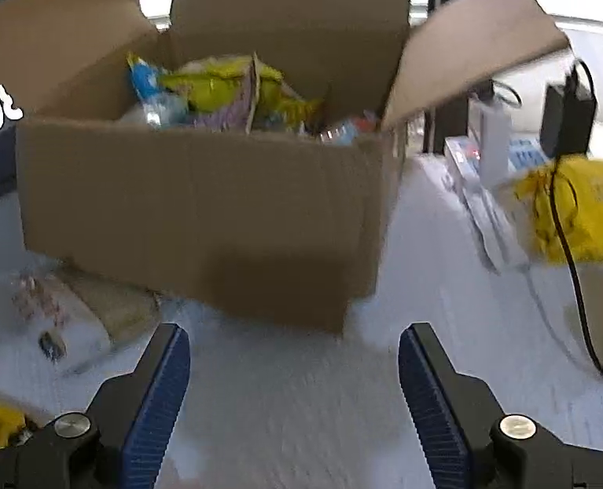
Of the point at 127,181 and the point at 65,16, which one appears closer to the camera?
the point at 127,181

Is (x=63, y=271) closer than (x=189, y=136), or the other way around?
(x=189, y=136)

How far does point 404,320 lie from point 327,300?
6.9 cm

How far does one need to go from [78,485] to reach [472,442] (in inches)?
2.59

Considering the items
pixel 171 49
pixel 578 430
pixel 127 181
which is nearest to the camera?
pixel 578 430

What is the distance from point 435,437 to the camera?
88 mm

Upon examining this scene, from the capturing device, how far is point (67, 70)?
0.363m

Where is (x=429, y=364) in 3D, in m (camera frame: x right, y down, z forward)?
(0.027, 0.026, 0.098)

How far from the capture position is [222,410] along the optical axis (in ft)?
0.907

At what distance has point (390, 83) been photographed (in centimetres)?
43.7

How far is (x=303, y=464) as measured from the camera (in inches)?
9.75

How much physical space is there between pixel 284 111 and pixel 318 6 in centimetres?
11.5

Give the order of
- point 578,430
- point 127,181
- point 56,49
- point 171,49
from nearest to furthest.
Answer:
1. point 578,430
2. point 127,181
3. point 56,49
4. point 171,49

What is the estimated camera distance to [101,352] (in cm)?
28.8

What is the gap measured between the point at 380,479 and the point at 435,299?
5.45 inches

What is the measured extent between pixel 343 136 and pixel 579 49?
1.811 metres

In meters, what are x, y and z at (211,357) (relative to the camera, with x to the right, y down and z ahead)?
(-0.058, 0.074, 0.307)

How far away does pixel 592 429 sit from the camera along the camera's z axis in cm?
23.5

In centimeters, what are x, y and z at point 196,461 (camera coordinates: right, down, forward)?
(-5.8, 12.3, 25.0)

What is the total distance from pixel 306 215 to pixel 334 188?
22 mm

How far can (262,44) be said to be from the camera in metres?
0.458

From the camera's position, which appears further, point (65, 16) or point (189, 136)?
point (65, 16)

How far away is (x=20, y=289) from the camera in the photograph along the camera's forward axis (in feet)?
1.036
